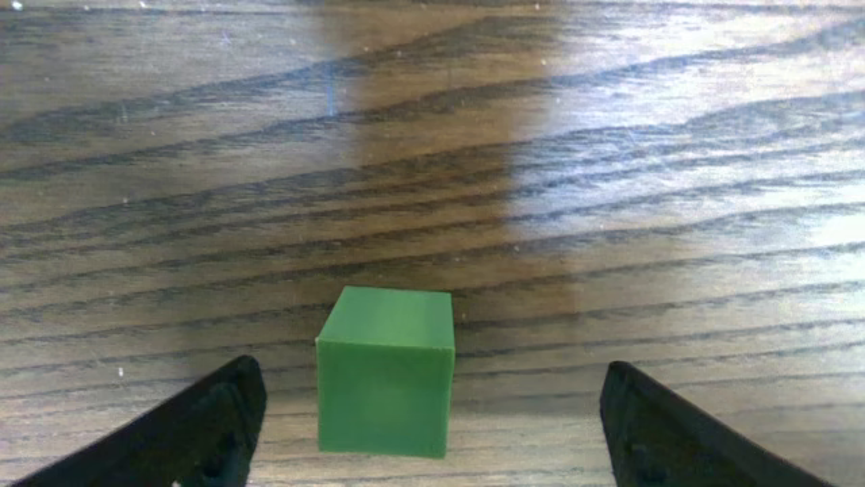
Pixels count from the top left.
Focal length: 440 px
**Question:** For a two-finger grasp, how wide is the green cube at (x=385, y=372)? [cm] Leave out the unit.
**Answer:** 2.5

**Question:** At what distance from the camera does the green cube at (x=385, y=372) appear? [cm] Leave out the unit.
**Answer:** 8.1

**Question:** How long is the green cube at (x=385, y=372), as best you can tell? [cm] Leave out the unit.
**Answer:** 3.6

